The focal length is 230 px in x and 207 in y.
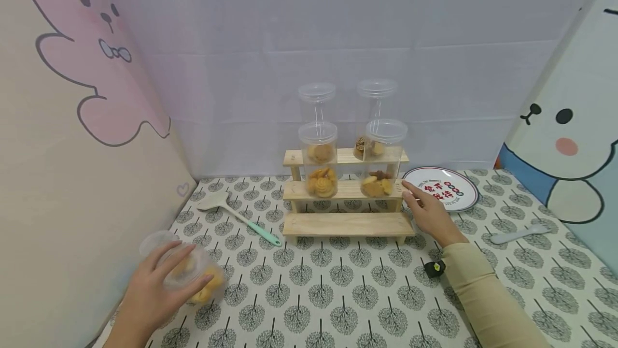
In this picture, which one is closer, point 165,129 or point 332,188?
point 332,188

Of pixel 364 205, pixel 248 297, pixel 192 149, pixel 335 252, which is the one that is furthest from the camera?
pixel 192 149

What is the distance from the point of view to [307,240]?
0.573 meters

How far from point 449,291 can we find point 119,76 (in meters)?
0.866

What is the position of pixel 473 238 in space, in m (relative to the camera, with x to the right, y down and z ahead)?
(0.380, 0.166, 0.536)

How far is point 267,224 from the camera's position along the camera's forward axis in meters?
0.619

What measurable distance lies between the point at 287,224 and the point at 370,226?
0.191 meters

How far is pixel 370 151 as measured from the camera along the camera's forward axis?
51.5cm

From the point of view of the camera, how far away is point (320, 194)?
52.0 centimetres

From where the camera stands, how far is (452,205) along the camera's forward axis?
2.013 ft

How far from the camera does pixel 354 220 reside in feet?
1.779

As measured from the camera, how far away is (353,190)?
54.3cm

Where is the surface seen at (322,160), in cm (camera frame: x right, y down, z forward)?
(2.7, -3.5, 53.7)

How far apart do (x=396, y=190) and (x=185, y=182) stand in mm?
626

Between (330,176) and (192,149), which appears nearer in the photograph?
(330,176)

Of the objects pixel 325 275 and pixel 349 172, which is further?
pixel 349 172

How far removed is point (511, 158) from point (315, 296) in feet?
2.316

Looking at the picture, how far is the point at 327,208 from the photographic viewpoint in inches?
25.63

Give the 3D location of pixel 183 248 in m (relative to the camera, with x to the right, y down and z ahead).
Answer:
(-0.222, 0.145, 0.404)

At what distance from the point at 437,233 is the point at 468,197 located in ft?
0.870

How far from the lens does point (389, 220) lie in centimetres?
53.1

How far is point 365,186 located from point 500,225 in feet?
1.154

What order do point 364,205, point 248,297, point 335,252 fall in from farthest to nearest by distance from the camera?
point 364,205
point 335,252
point 248,297
